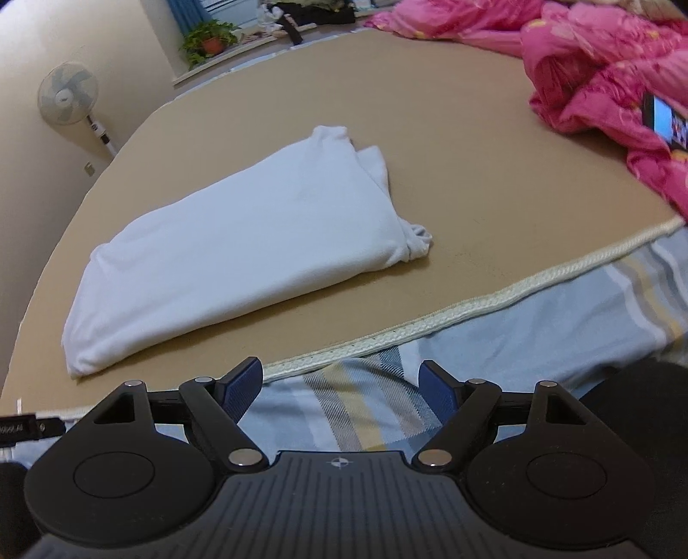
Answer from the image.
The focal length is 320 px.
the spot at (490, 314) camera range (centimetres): 27.7
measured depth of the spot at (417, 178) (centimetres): 41.2
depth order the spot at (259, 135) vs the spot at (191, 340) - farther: spot at (259, 135)
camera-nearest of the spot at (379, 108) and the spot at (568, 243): spot at (568, 243)
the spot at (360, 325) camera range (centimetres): 30.1
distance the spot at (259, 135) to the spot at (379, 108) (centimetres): 26.0
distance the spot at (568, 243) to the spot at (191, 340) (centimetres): 44.2
